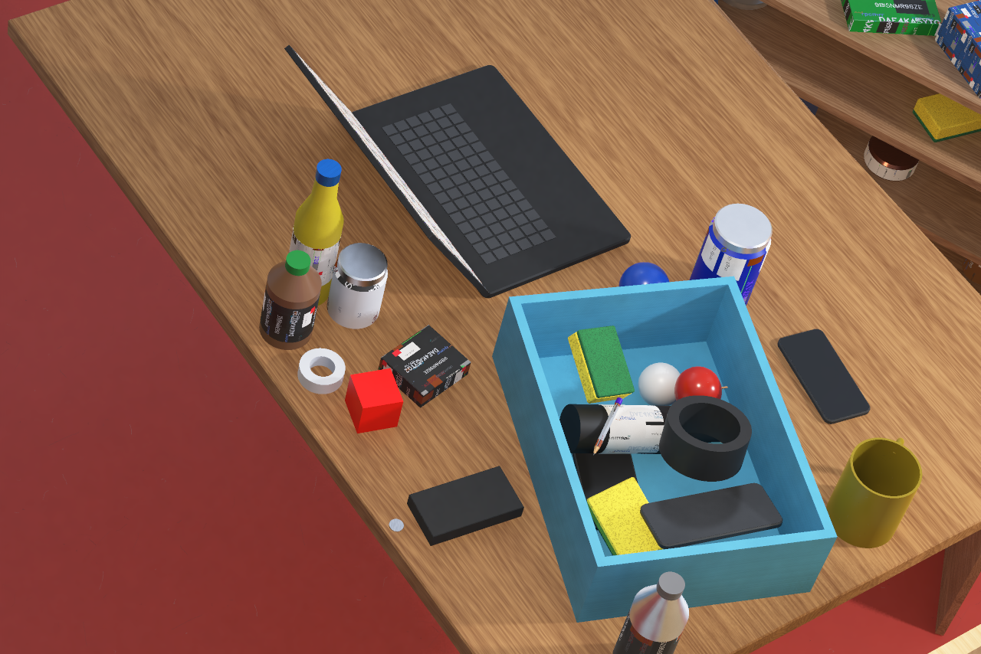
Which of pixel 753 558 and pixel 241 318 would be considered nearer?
pixel 753 558

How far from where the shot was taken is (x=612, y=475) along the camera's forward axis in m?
3.17

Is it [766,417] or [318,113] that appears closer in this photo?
[766,417]

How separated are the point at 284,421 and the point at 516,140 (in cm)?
84.5

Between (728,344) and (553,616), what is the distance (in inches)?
17.93

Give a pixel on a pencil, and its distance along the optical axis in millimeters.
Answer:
(607,424), 3118 millimeters

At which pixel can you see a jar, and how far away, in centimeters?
(357, 286), 318.8 centimeters

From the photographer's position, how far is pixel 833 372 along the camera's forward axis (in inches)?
131.39

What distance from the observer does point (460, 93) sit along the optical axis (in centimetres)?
353.0

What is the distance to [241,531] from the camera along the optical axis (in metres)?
3.99

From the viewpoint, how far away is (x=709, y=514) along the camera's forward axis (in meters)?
3.07

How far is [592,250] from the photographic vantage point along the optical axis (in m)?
3.39

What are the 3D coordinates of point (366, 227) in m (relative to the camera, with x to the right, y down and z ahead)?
(-0.162, -0.130, 3.363)

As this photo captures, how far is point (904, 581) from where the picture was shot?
4.15 meters

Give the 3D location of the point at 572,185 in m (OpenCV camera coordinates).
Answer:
(0.111, -0.190, 3.458)

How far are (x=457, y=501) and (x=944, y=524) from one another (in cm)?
62.4

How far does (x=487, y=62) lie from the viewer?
3593 millimetres

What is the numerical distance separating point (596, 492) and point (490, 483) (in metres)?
0.13

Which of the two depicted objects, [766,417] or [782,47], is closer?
[766,417]
